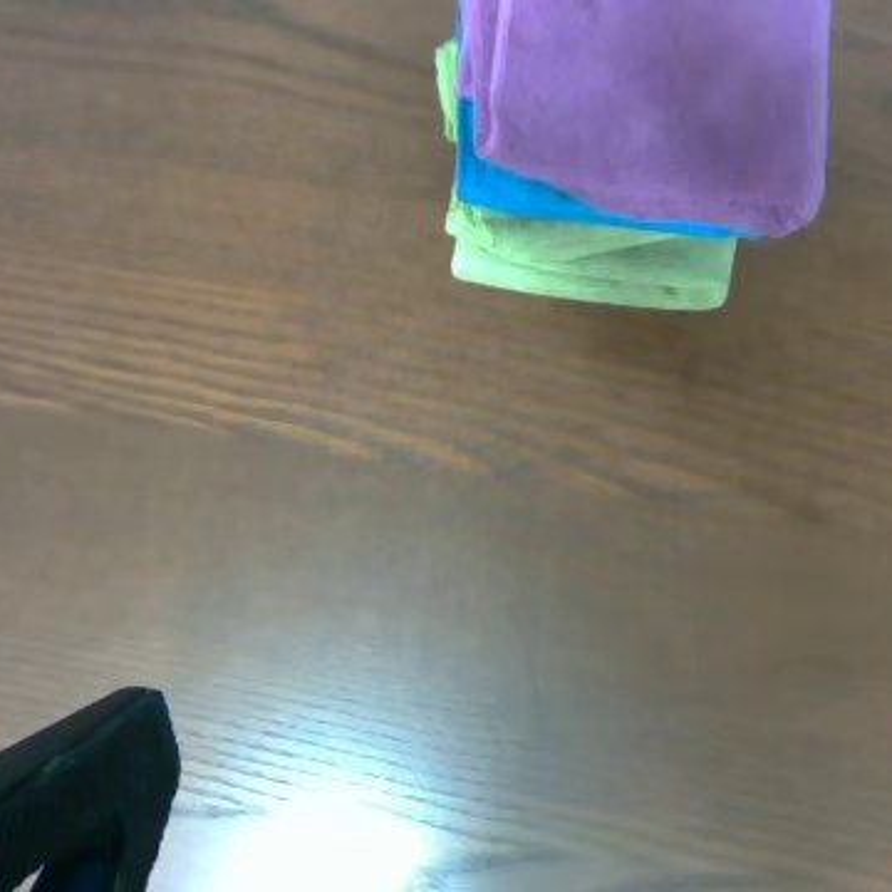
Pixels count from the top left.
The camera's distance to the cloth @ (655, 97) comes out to 33 cm.
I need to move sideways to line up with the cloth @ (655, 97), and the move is 5 cm to the right.
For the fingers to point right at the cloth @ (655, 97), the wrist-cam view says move up.
